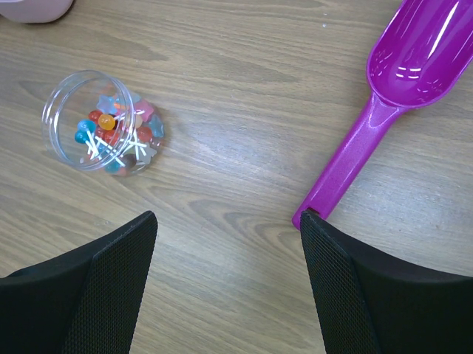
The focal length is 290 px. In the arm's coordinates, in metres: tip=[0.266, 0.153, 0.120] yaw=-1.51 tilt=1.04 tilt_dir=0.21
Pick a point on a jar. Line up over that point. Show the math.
Jar: at (100, 127)
Going straight down, the gripper lands at: (263, 218)
Error right in the picture ≈ -0.143 m
Error up in the picture ≈ 0.085 m
Picture right, in the arm's axes = (cos(yaw), sin(yaw)) = (cos(-1.51), sin(-1.51)) = (0.061, -0.998)
Picture up, in the arm's axes = (-sin(yaw), cos(yaw)) = (0.998, 0.061)
Move = error right × picture right + error up × picture up = -0.143 × (0.061, -0.998) + 0.085 × (0.998, 0.061) = (0.076, 0.148) m
Goal = tip + move = (0.266, 0.153) + (0.076, 0.148) = (0.342, 0.301) m
Length of the move = √(0.076² + 0.148²) = 0.166 m
Lined up already (within 0.02 m)? 0.166 ≥ 0.02, so no
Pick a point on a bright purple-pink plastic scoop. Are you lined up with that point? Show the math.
Bright purple-pink plastic scoop: at (423, 51)
Going straight down, the gripper lands at: (263, 218)
Error right in the picture ≈ 0.126 m
Error up in the picture ≈ 0.119 m
Picture right, in the arm's axes = (cos(yaw), sin(yaw)) = (cos(-1.51), sin(-1.51)) = (0.061, -0.998)
Picture up, in the arm's axes = (-sin(yaw), cos(yaw)) = (0.998, 0.061)
Move = error right × picture right + error up × picture up = 0.126 × (0.061, -0.998) + 0.119 × (0.998, 0.061) = (0.126, -0.118) m
Goal = tip + move = (0.266, 0.153) + (0.126, -0.118) = (0.392, 0.035) m
Length of the move = √(0.126² + (-0.118)²) = 0.173 m
Lined up (within 0.02 m)? 0.173 ≥ 0.02, so no
